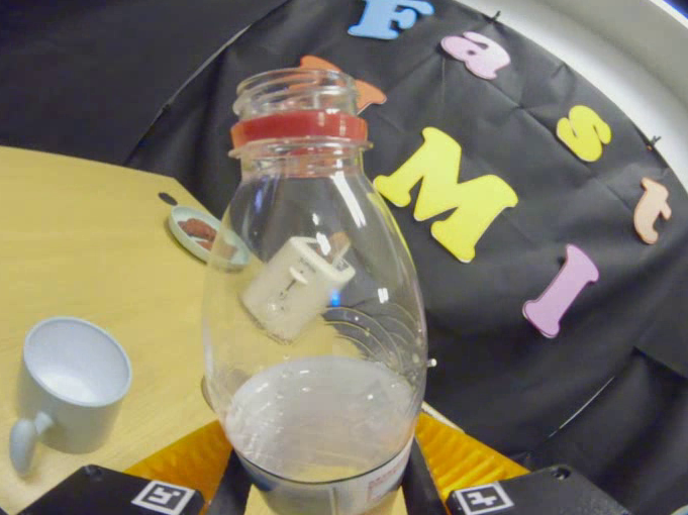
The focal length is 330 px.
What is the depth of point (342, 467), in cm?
8.0
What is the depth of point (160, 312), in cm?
39.7
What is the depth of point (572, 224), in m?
0.789
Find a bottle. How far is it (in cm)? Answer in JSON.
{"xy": [313, 306], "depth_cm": 7.4}
